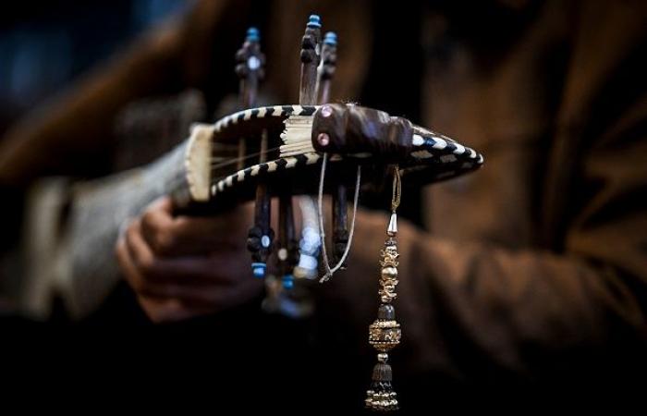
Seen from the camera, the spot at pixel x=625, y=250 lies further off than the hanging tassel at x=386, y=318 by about 370 millimeters.
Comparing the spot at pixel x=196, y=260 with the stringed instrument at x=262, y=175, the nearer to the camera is the stringed instrument at x=262, y=175.
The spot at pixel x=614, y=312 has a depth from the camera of 1072 millimeters.
